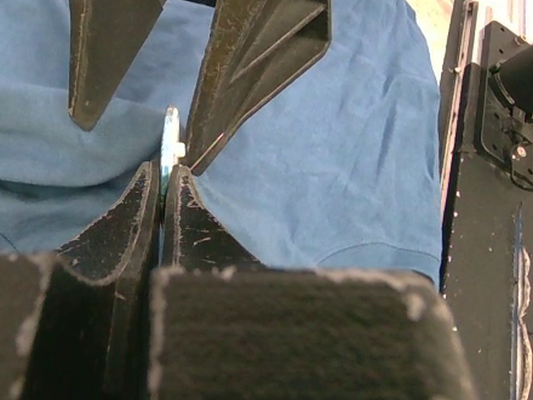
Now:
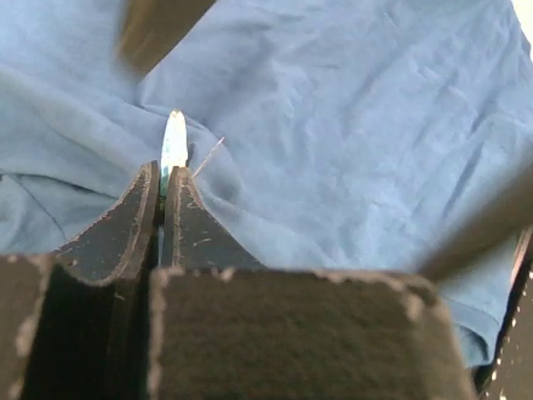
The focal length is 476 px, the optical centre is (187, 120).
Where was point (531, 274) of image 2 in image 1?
[455, 213]
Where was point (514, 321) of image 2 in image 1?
[449, 258]
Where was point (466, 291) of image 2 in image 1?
[410, 238]
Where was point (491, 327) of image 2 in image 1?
[434, 266]
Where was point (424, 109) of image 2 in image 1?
[340, 79]
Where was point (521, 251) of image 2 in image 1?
[443, 193]
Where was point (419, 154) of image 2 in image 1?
[343, 120]
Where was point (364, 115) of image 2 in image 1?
[288, 91]
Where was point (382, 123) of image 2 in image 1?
[305, 96]
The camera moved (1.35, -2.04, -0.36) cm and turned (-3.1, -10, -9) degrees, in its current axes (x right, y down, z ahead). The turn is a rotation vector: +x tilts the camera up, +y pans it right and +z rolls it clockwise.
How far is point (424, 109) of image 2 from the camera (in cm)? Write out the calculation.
Match in image 1: (340, 79)
Lens distortion: small
Corrected for the turn = (340, 79) rotated by (3.1, 10, 9) degrees = (446, 82)
Shift in y = 82 - 109 = -27 px
Pixels from centre = 82 - 120 = -38 px
Depth = (focal length * move down - pixels from centre * move ahead) / shift = (476 * (-2.04) - (-38) * (-0.36)) / (-27) = (-971.04 - 13.68) / (-27) = -984.72 / (-27) = 36.5 cm
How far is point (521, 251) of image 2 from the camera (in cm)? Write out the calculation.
Match in image 1: (443, 193)
Lens distortion: too large to triangulate
Estimated depth ≈ 34.7 cm
